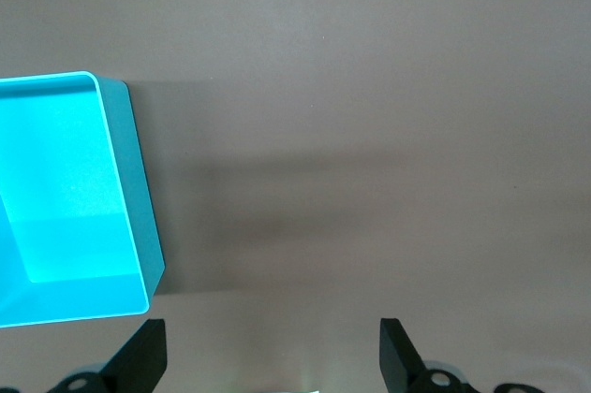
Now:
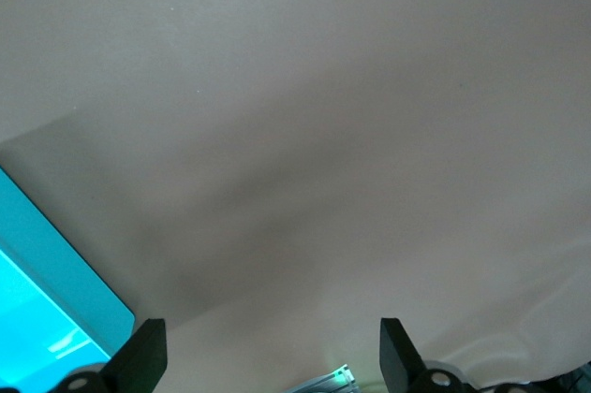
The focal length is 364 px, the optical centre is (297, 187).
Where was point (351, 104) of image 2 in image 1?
[423, 166]
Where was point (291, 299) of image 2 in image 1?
[300, 310]
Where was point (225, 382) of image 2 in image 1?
[207, 361]
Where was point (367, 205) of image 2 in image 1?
[399, 254]
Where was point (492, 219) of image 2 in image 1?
[495, 310]
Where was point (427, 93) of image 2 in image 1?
[485, 182]
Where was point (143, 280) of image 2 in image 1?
[188, 239]
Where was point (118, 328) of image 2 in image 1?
[154, 271]
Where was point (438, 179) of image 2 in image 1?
[465, 256]
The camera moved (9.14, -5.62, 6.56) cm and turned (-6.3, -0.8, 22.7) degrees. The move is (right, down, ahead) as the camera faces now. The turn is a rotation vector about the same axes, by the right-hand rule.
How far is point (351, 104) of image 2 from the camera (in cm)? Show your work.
Same point in image 1: (423, 166)
Lens distortion: small
With the camera's turn undone = (423, 166) rotated by (6.3, 0.8, -22.7) degrees = (405, 77)
Parallax in x = 405 − 351 = 54 px
Pixels from centre = 405 − 297 = 108 px
Depth = (focal length × move right − pixels from centre × move ahead) ÷ parallax = (364 × 9.14 − 108 × 6.56) ÷ 54 = (3326.96 − 708.48) ÷ 54 = 2618.48 ÷ 54 = 48.5 cm
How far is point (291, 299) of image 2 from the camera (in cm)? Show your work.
Same point in image 1: (300, 310)
Lens distortion: small
With the camera's turn undone = (300, 310) rotated by (6.3, 0.8, -22.7) degrees = (343, 257)
Parallax in x = 343 − 291 = 52 px
Pixels from centre = 343 − 297 = 46 px
Depth = (focal length × move right − pixels from centre × move ahead) ÷ parallax = (364 × 9.14 − 46 × 6.56) ÷ 52 = (3326.96 − 301.76) ÷ 52 = 3025.2 ÷ 52 = 58.2 cm
